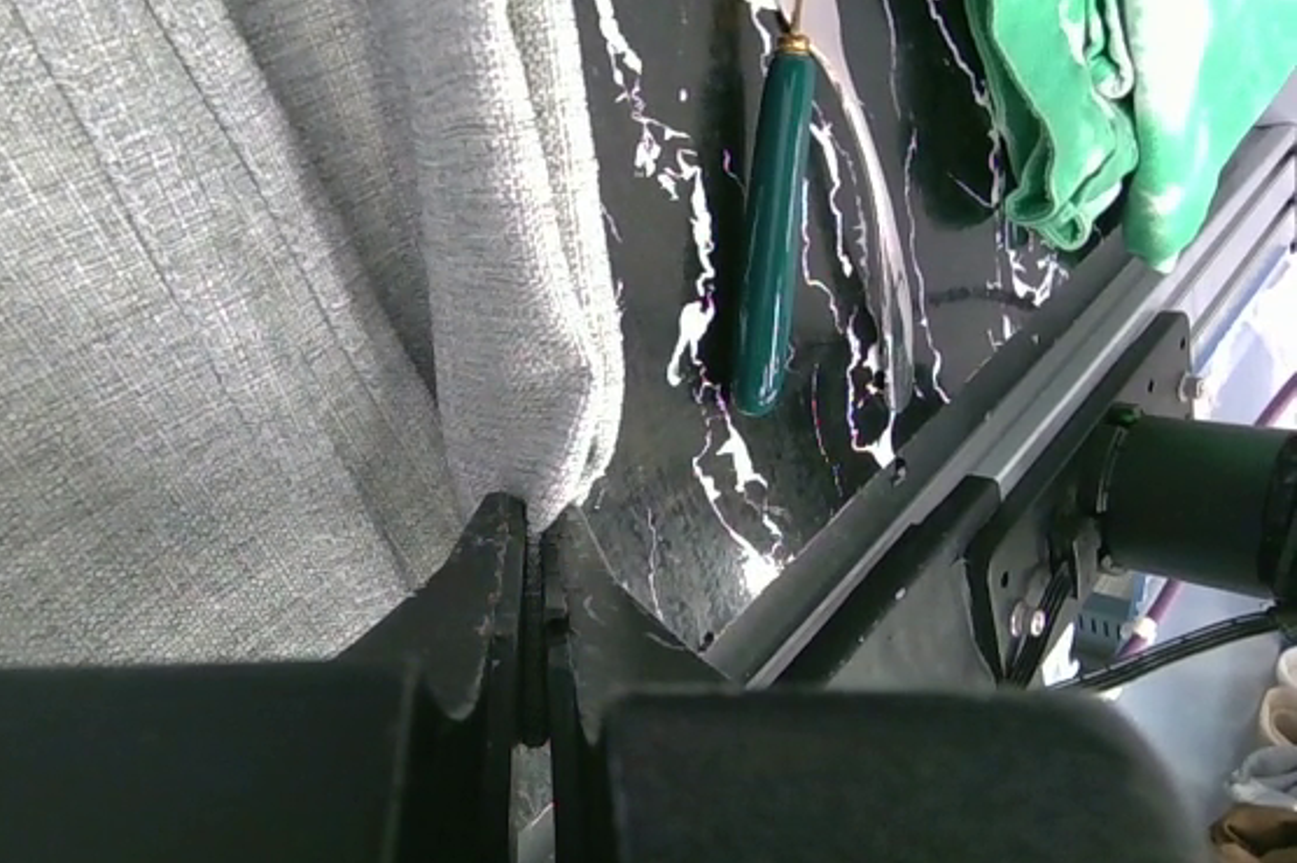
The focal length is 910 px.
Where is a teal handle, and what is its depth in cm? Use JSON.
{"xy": [780, 150], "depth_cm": 21.2}
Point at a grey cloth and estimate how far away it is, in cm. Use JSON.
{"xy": [206, 250], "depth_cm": 14.3}
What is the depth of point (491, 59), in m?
0.130
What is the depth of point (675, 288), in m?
0.211
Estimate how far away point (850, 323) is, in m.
0.257
